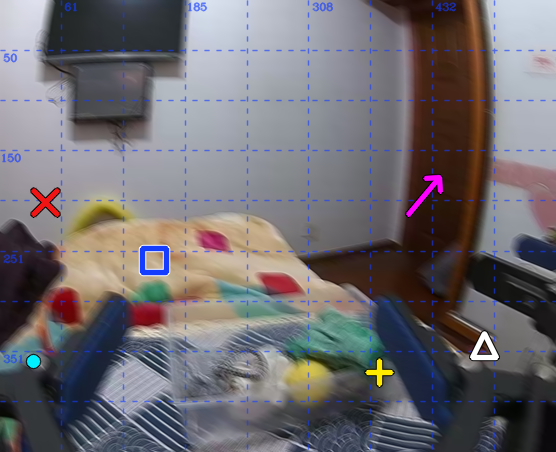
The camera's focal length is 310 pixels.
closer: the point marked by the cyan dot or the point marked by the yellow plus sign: the point marked by the cyan dot
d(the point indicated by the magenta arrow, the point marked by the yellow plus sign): 204.5 cm
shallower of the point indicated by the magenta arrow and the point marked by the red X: the point marked by the red X
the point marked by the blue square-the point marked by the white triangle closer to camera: the point marked by the blue square
